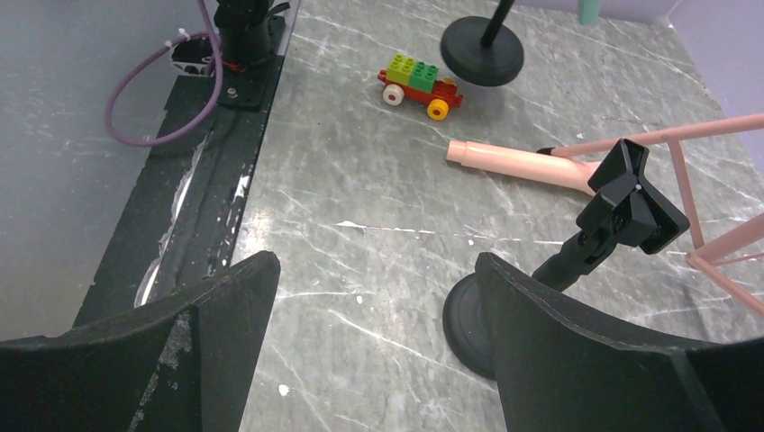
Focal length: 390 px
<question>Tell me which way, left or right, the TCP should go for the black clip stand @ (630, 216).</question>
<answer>right</answer>
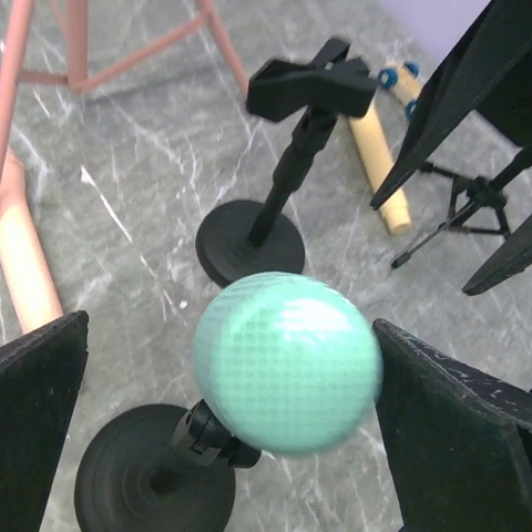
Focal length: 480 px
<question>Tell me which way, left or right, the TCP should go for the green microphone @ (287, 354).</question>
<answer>right</answer>
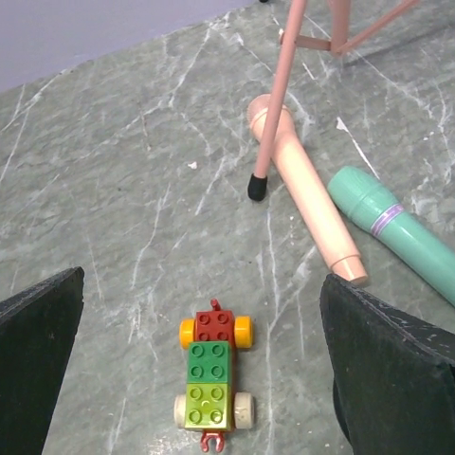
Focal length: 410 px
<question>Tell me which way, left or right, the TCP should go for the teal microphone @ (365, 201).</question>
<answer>right</answer>
